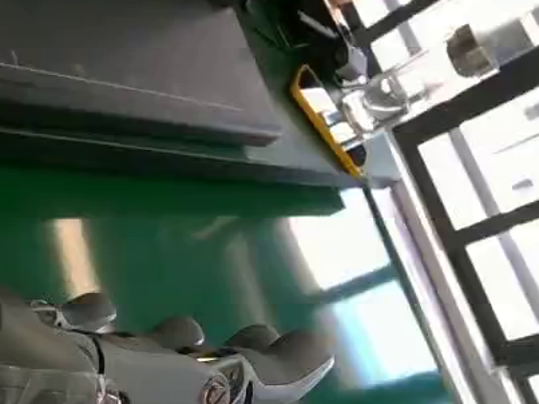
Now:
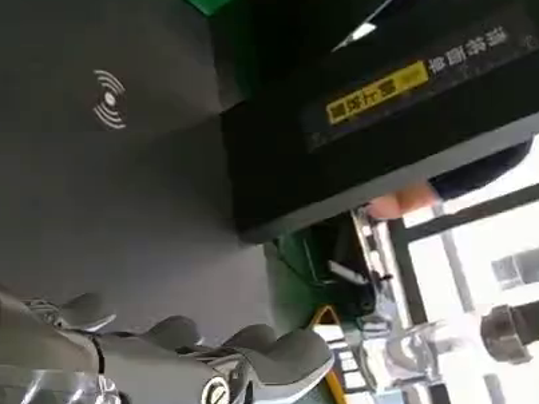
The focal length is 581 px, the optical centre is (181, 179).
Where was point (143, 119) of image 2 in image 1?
out of view
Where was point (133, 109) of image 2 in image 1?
out of view
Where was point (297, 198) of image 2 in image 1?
out of view
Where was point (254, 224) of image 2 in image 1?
out of view
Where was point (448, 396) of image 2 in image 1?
[427, 179]
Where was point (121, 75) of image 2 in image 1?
out of view
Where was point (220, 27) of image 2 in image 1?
out of view
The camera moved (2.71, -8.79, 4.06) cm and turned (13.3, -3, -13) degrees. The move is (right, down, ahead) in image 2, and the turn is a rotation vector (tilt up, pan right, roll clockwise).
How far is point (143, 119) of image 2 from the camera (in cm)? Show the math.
Same point in image 1: out of view, so can't triangulate
Depth by eye ≈ 53.7 cm
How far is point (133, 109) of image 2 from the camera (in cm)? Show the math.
Same point in image 1: out of view, so can't triangulate
Depth by eye ≈ 53.0 cm
